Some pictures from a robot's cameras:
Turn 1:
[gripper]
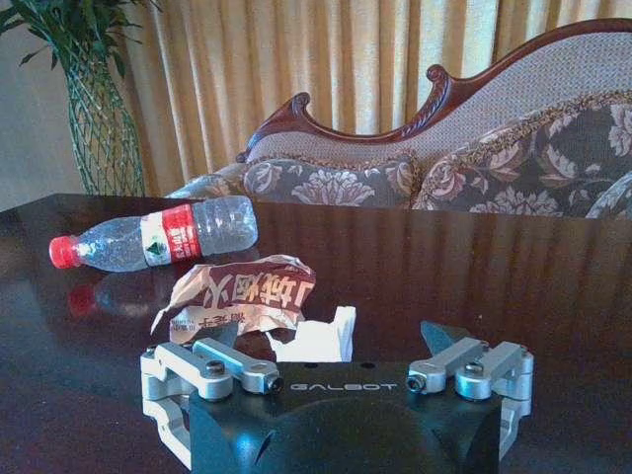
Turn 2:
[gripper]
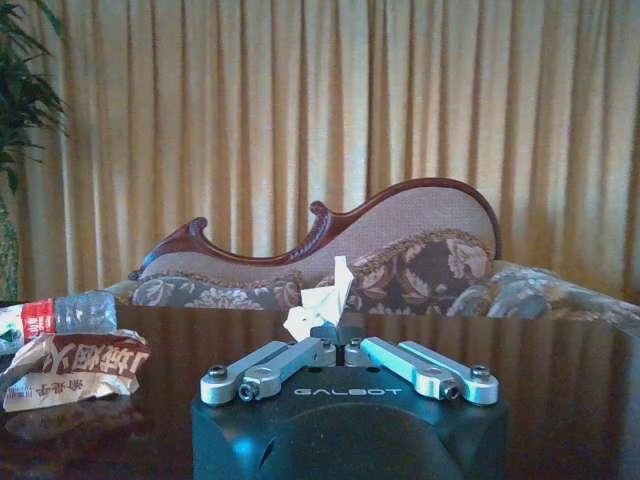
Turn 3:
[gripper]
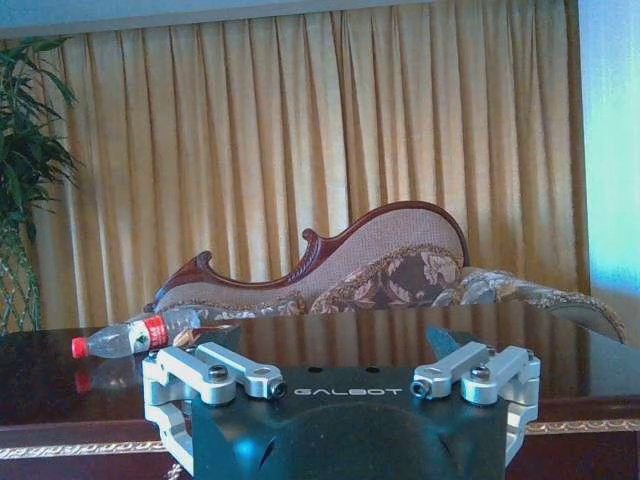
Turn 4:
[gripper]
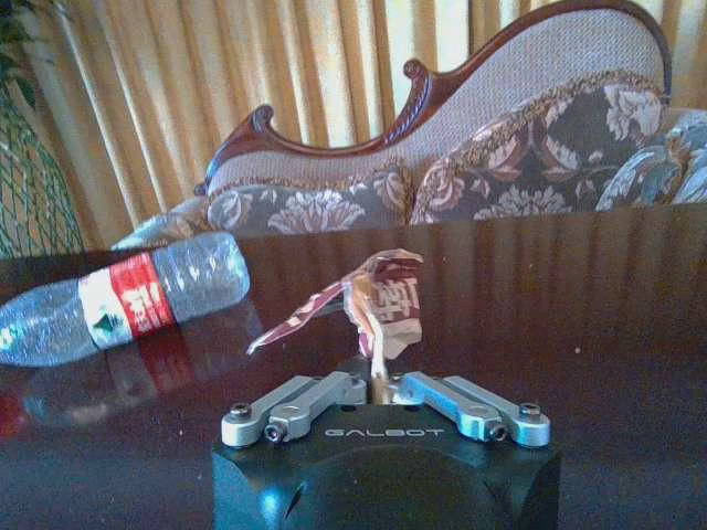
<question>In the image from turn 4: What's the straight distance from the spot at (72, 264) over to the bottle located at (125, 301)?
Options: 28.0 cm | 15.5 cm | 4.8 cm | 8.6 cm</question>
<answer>28.0 cm</answer>
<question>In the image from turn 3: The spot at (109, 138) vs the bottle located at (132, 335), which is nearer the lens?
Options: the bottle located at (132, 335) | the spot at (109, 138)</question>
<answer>the bottle located at (132, 335)</answer>
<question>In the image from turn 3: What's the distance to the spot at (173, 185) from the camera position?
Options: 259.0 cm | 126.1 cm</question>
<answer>259.0 cm</answer>
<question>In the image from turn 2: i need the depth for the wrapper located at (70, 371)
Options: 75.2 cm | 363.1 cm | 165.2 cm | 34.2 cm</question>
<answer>34.2 cm</answer>
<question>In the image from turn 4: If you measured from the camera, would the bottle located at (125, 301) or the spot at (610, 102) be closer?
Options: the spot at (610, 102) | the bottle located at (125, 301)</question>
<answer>the bottle located at (125, 301)</answer>
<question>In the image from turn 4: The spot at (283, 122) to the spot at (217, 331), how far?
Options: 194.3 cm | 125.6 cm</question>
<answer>194.3 cm</answer>
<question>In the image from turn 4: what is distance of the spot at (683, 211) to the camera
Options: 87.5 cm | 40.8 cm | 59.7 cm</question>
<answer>40.8 cm</answer>
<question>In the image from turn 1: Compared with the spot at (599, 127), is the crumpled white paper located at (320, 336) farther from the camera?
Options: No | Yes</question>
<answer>No</answer>
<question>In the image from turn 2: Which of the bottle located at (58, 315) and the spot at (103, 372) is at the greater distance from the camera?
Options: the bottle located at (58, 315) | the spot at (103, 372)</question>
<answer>the bottle located at (58, 315)</answer>
